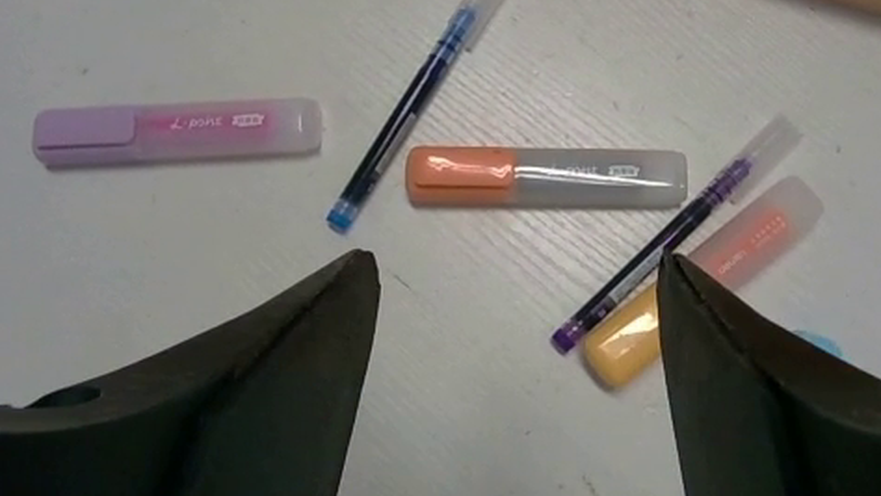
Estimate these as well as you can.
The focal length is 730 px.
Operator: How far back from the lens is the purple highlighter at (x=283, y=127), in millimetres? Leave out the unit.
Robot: 307
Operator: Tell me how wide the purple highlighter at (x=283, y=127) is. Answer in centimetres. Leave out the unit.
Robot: 2.4
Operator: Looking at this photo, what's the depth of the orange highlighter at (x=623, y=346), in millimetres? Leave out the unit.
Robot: 284
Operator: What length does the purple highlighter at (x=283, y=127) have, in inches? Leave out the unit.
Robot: 4.6
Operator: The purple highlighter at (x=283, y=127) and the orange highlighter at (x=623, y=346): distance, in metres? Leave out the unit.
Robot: 0.168
